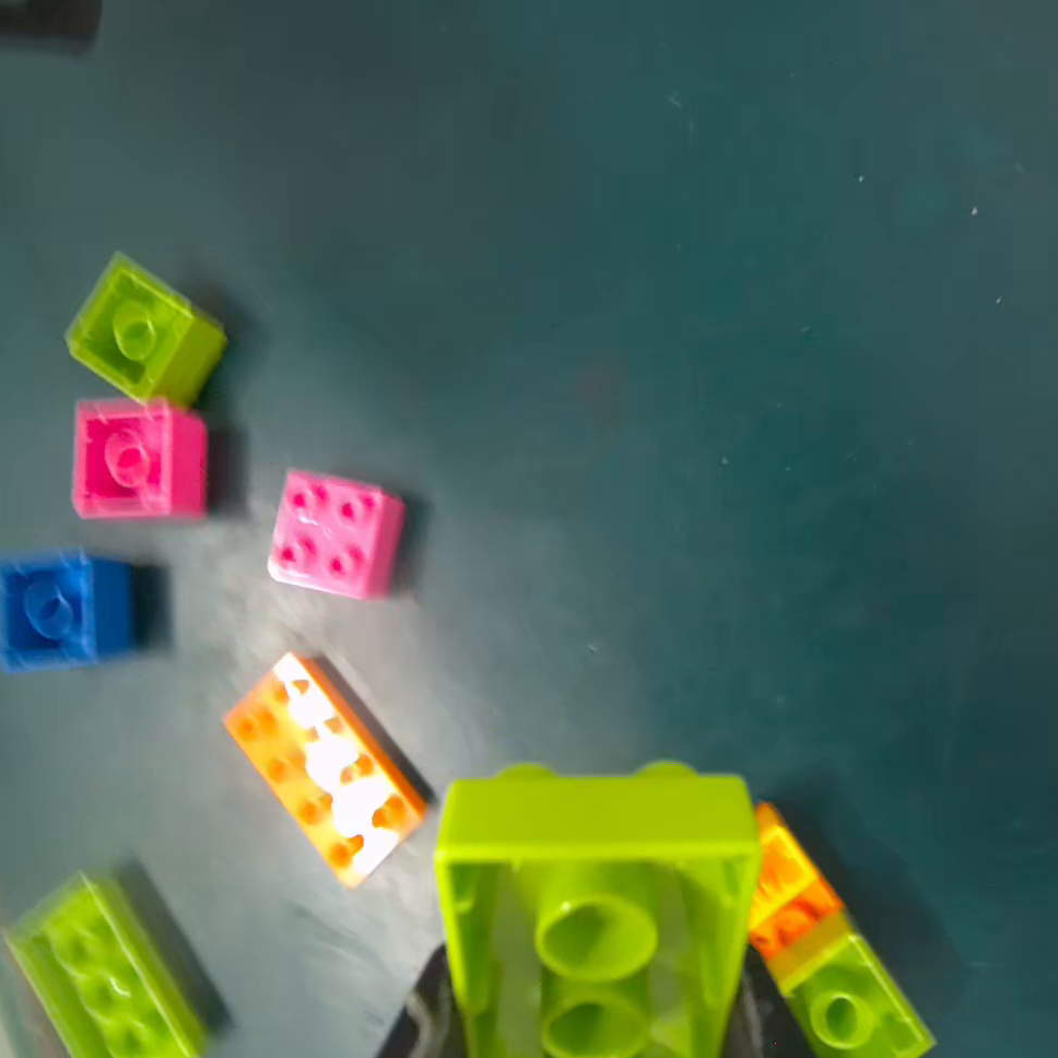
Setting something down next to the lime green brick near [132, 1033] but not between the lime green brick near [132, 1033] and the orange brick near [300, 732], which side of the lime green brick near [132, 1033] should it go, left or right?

left

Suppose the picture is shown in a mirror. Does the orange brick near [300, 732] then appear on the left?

no

